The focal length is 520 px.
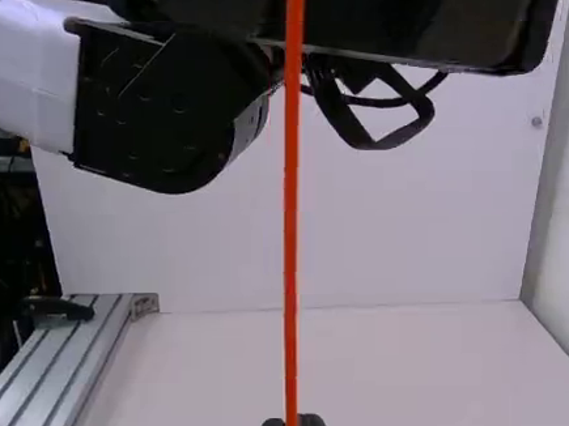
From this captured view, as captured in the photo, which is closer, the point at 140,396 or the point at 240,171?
the point at 140,396

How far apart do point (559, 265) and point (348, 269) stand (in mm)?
328

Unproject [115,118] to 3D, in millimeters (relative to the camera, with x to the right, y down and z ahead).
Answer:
(-64, -36, 199)

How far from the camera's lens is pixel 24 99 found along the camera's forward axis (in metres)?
0.21

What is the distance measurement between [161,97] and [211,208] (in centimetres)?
60.6

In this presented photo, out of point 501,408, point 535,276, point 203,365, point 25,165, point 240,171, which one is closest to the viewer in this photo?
point 501,408

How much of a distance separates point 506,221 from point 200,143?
0.73 meters

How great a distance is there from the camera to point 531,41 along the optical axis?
0.12 m

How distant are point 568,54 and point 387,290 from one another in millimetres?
442

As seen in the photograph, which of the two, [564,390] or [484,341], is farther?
[484,341]

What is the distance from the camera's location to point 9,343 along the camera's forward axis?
73.72 inches

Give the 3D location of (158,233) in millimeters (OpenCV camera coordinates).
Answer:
(-196, 33, 805)

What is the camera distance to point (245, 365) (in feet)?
2.32

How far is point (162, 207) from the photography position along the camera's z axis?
0.79 meters

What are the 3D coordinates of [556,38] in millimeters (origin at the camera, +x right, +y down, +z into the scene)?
(385, -246, 736)

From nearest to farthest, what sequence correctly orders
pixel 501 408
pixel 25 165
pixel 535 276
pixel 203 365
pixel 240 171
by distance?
pixel 501 408 → pixel 203 365 → pixel 240 171 → pixel 535 276 → pixel 25 165

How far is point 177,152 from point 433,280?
0.72 meters

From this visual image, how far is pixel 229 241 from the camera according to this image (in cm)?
81.0

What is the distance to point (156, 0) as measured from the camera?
0.10 meters

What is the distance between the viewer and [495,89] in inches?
29.42

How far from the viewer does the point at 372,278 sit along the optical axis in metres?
0.84

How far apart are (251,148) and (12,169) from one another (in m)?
1.18

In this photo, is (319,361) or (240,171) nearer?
(319,361)
